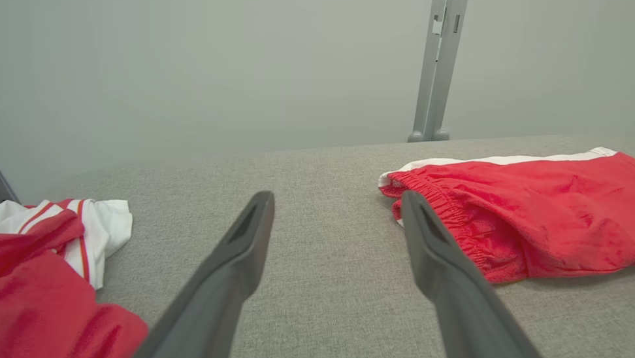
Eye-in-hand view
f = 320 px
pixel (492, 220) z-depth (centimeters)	23
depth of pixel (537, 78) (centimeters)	74
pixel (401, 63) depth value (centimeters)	70
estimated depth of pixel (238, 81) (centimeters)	68
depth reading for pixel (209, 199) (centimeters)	33
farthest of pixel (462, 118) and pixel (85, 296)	pixel (462, 118)
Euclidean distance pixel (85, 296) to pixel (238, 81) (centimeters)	56
